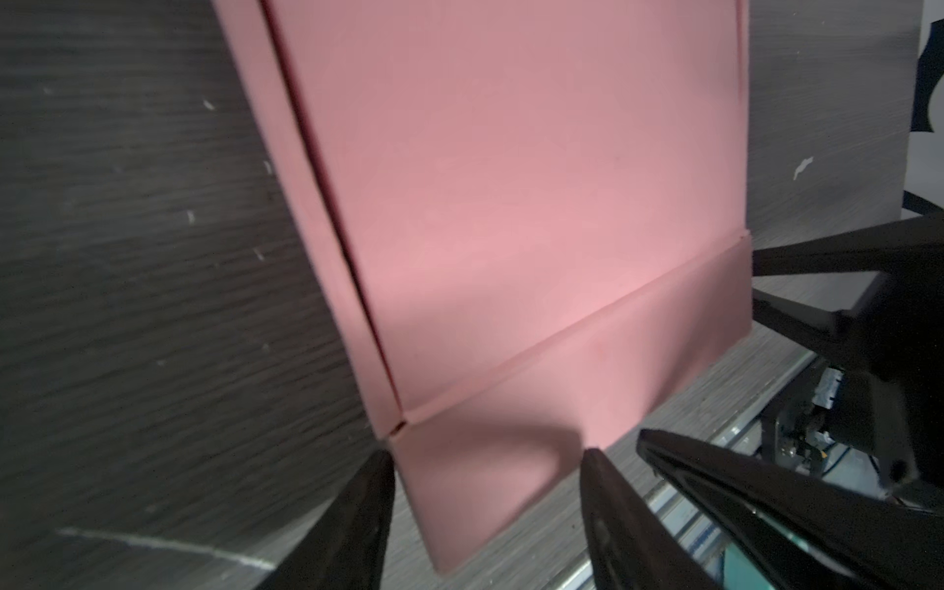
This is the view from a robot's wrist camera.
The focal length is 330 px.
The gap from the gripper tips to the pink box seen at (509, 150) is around 81 millimeters.
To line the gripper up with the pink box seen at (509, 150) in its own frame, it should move 6 millimeters right and 80 millimeters up.
